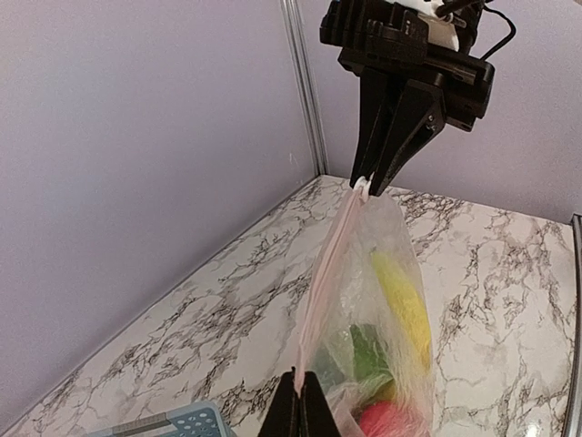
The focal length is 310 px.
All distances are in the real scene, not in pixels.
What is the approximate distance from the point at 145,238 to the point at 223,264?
0.175 meters

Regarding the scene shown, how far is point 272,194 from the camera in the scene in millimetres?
813

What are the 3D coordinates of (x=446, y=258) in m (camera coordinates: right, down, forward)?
(0.279, 0.062, 0.522)

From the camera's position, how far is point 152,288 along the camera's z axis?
589mm

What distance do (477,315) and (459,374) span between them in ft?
0.359

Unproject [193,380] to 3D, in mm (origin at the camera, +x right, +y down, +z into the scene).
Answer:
(-158, 237, 412)

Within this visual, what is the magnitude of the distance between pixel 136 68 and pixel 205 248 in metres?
0.413

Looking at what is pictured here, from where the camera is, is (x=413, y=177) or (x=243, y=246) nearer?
(x=243, y=246)

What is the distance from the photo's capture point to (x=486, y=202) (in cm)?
66.2

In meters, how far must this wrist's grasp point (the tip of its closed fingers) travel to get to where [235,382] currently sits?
0.364

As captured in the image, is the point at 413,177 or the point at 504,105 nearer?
the point at 504,105

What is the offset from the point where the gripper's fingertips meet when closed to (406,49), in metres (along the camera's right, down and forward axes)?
(0.043, -0.123, 0.011)

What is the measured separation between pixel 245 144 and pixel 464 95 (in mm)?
604

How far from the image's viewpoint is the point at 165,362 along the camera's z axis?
44.4 centimetres

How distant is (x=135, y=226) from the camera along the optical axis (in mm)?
539

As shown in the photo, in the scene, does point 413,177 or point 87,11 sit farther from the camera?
point 413,177

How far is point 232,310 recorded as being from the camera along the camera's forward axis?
52.4 centimetres

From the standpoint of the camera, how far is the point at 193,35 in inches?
20.77

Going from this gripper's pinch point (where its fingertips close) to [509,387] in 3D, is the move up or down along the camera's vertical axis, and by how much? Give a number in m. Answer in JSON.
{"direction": "down", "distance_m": 0.157}

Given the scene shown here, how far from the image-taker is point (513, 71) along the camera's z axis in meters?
0.466

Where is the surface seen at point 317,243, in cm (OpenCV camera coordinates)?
(4.4, 3.9, 63.8)

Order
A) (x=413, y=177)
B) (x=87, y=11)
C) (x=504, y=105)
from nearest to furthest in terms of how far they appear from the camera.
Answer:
1. (x=87, y=11)
2. (x=504, y=105)
3. (x=413, y=177)

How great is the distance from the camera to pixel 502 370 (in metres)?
0.317

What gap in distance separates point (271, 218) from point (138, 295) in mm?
367

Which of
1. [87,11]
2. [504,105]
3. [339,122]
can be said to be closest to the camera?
[87,11]

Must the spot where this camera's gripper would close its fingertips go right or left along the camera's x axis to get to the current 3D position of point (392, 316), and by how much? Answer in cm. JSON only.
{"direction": "right", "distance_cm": 7.6}

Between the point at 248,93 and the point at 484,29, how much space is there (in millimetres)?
544
